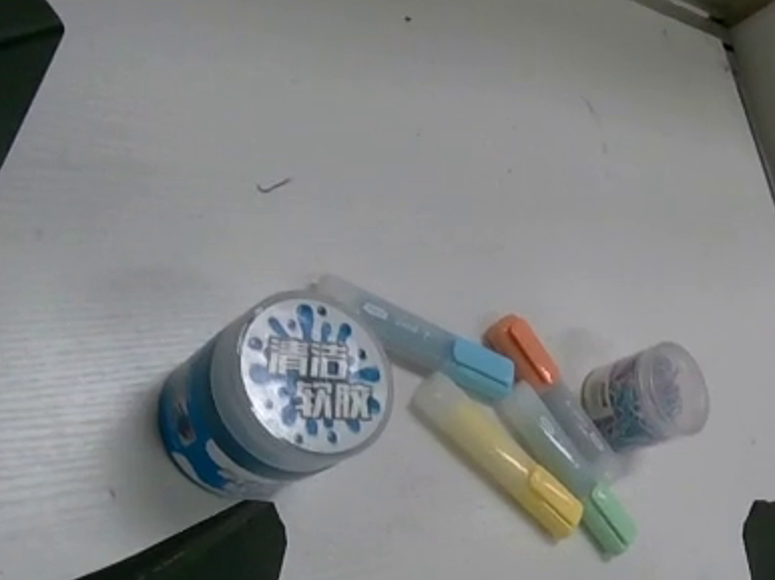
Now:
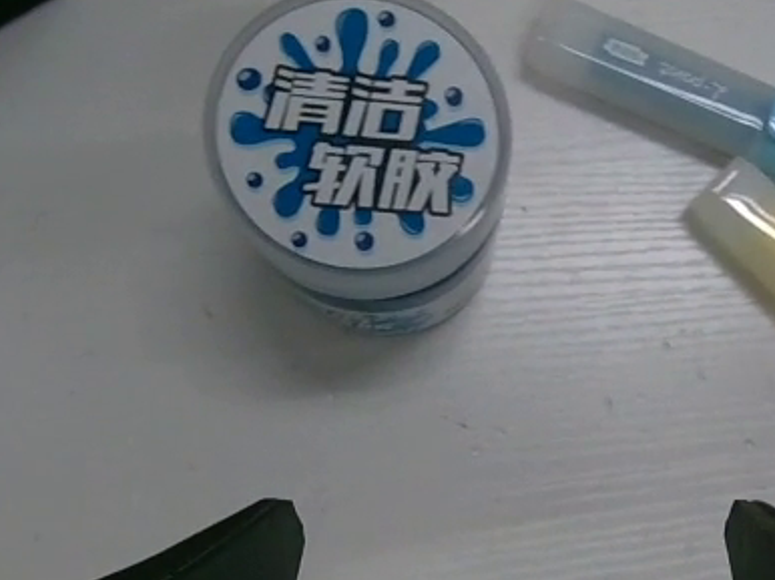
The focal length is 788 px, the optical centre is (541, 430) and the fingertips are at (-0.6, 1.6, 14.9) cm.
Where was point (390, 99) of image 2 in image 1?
[330, 355]
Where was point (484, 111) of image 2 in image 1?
[377, 361]
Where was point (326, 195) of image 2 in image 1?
[307, 411]
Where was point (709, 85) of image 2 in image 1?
[420, 331]
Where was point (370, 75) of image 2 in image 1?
[318, 342]
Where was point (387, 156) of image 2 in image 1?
[334, 388]
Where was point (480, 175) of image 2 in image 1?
[381, 397]
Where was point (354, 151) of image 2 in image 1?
[317, 385]
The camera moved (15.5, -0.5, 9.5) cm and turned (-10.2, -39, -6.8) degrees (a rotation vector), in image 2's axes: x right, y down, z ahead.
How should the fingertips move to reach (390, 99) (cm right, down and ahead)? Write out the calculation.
In image 1: (330, 355)
Lens distortion: small
With the camera's turn undone = (330, 355) rotated by (10.2, 39, 6.8) degrees = (917, 202)
Parallax in x = 917 - 390 = 527 px
Pixels from centre = 917 - 541 = 376 px
Depth = (focal length * move right - pixels from centre * move ahead) / parallax = (788 * 15.5 - 376 * 9.5) / 527 = (12214 - 3572) / 527 = 8642 / 527 = 16.4 cm
Right of the camera = (x - centre x) * depth / focal length = (390 - 541) * 16.4 / 788 = -3.1 cm
Down from the camera = (y - centre y) * depth / focal length = (99 - 430) * 16.4 / 788 = -6.9 cm
From the fingertips = (right, down, depth) - fingertips = (-3.1, -6.9, 16.4) - (-0.6, 1.6, 14.9) = (-2.5, -8.5, 1.5) cm
Between the fingers? no
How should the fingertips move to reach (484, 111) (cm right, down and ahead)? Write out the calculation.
In image 1: (377, 361)
Lens distortion: small
With the camera's turn undone = (377, 361) rotated by (10.2, 39, 6.8) degrees = (973, 209)
Parallax in x = 973 - 484 = 489 px
Pixels from centre = 973 - 541 = 432 px
Depth = (focal length * move right - pixels from centre * move ahead) / parallax = (788 * 15.5 - 432 * 9.5) / 489 = (12214 - 4104) / 489 = 8110 / 489 = 16.6 cm
Right of the camera = (x - centre x) * depth / focal length = (484 - 541) * 16.6 / 788 = -1.2 cm
Down from the camera = (y - centre y) * depth / focal length = (111 - 430) * 16.6 / 788 = -6.7 cm
From the fingertips = (right, down, depth) - fingertips = (-1.2, -6.7, 16.6) - (-0.6, 1.6, 14.9) = (-0.6, -8.3, 1.7) cm
Between the fingers? no
